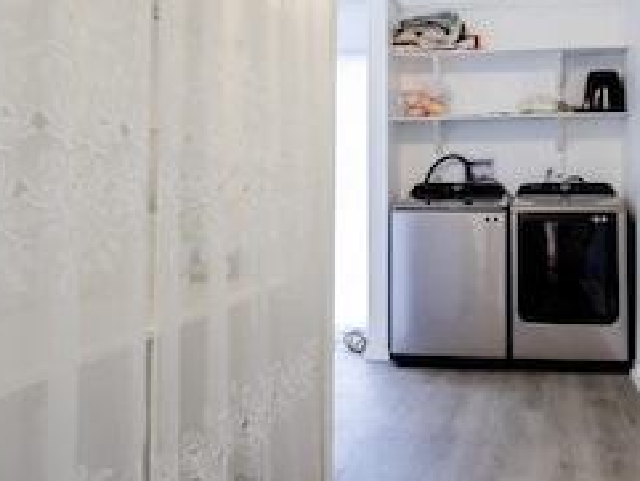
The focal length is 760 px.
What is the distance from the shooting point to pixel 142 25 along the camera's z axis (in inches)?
46.9

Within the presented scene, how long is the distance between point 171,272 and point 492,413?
2.49 metres

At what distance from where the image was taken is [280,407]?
1.87 meters

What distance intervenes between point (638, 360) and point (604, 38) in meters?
1.96

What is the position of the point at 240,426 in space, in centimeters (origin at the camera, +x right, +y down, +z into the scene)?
(-16, 38, 167)

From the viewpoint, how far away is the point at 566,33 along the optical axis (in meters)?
4.55

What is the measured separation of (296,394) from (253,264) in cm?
45

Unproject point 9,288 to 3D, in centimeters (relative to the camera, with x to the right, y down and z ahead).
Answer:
(-37, 5, 97)

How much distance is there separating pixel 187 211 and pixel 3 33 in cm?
56

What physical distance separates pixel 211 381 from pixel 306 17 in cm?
102

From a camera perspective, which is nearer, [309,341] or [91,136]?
[91,136]

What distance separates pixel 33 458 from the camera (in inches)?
40.4

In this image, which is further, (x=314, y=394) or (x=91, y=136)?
(x=314, y=394)

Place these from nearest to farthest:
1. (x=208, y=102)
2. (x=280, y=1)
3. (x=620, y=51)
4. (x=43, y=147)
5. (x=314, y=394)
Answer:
(x=43, y=147) < (x=208, y=102) < (x=280, y=1) < (x=314, y=394) < (x=620, y=51)

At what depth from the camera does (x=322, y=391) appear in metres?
2.24

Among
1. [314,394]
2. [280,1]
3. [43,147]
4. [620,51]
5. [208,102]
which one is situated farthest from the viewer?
[620,51]

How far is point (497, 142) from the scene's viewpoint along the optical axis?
4744 mm

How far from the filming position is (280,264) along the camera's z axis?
1.87m

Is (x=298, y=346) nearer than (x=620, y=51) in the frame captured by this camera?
Yes

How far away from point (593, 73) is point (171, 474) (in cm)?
385

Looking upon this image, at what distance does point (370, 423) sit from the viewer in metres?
3.35

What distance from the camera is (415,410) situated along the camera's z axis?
3.53 m

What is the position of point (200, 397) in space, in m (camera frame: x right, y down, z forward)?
(-0.22, 0.29, 1.49)
